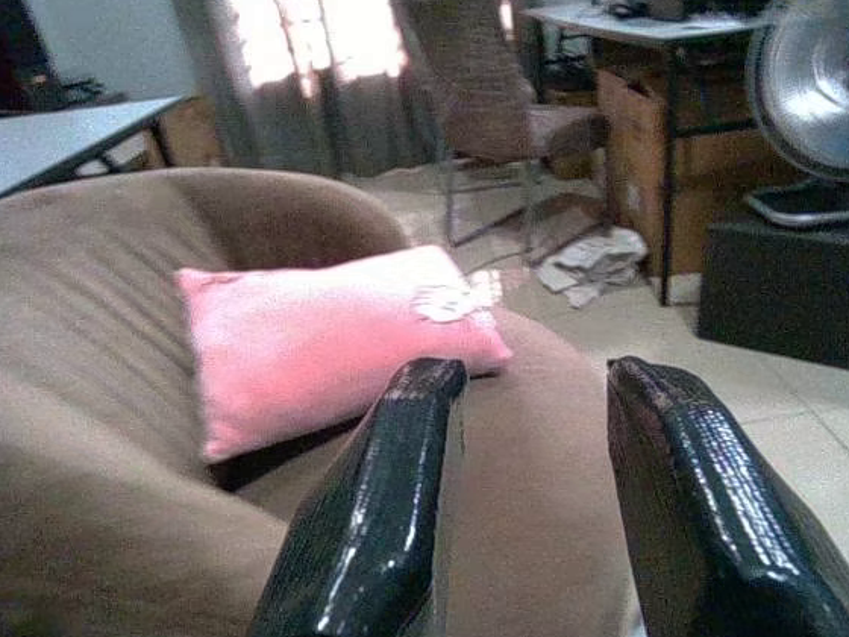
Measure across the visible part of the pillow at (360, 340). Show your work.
Real size ≈ 36.4 cm
Opposite edges: (198, 365), (493, 321)
Size in pixels = √((493 − 198)² + (365 − 321)²) = 298 px
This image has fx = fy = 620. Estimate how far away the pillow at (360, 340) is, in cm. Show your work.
Distance = focal length × real size / size in pixels = 620 × 36.4 / 298 = 75.7 cm
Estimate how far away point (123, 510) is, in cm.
40.0
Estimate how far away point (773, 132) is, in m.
1.308
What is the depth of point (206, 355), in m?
0.717
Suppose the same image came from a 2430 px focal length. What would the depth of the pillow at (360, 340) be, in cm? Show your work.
Distance = focal length × real size / size in pixels = 2430 × 36.4 / 298 = 296.8 cm
